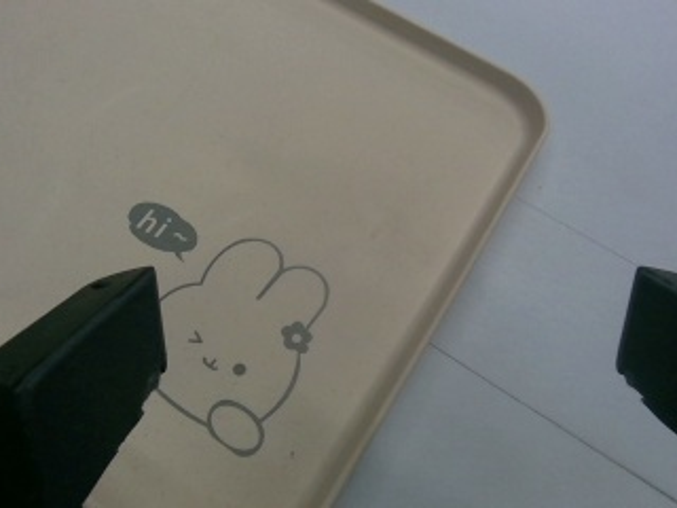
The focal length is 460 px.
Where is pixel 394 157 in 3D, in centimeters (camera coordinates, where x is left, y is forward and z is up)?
(-2.7, 22.3, 4.7)

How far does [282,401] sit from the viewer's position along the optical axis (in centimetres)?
16.4

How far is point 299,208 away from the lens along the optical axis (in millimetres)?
203

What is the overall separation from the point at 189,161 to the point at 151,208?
29 millimetres

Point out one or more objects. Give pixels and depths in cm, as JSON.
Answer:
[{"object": "beige tray", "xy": [111, 104], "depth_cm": 22.0}]

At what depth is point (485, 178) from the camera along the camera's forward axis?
0.223 meters

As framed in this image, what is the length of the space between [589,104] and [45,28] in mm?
299

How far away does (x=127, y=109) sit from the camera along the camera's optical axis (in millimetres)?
220

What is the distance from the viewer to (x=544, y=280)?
0.200 m

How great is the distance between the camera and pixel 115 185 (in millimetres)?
199

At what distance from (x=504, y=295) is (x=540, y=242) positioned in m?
0.035

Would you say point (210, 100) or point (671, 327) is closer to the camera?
point (671, 327)

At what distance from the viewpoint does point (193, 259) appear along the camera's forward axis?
187 mm

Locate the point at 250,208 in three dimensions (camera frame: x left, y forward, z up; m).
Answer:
(0.038, 0.201, 0.020)

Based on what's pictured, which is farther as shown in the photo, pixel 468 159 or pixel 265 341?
pixel 468 159

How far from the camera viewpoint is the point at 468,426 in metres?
0.167

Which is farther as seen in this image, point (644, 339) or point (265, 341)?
point (265, 341)

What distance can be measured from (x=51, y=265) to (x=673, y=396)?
0.651 ft
